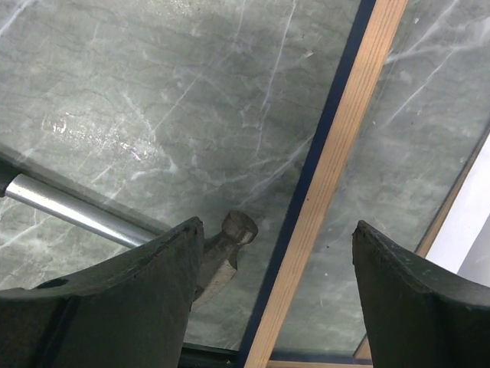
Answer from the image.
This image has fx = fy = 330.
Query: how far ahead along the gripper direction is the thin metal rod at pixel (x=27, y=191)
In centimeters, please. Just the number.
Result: 1.3
